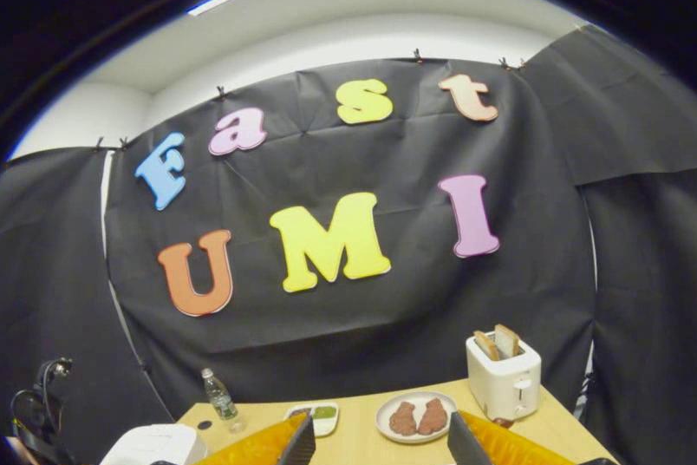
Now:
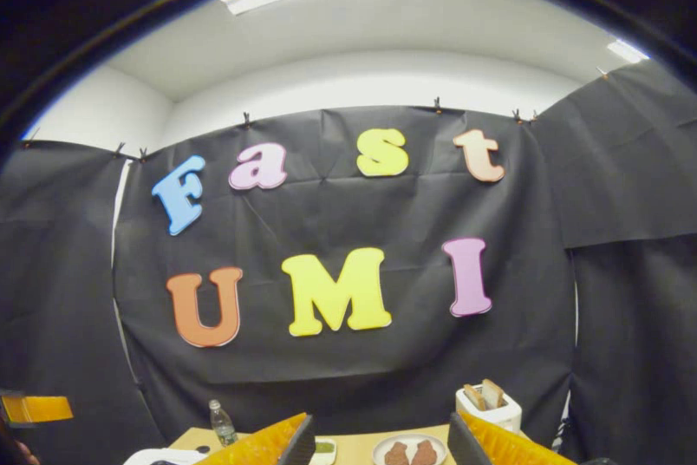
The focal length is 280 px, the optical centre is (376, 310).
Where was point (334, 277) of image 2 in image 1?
[325, 225]
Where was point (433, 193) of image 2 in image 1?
[422, 134]
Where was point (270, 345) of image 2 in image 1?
[265, 305]
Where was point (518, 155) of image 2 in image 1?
[511, 96]
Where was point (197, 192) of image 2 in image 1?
[178, 165]
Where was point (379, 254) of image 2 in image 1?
[371, 198]
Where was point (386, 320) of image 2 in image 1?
[385, 266]
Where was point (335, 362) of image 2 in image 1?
[335, 316]
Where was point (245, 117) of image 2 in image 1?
[220, 90]
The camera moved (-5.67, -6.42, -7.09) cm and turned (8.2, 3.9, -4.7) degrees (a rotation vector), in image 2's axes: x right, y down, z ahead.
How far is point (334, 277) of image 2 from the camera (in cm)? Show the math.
In image 1: (325, 225)
Lens distortion: too large to triangulate
Estimated depth ≈ 92.5 cm
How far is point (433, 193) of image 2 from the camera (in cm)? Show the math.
In image 1: (422, 134)
Lens distortion: too large to triangulate
Estimated depth ≈ 94.0 cm
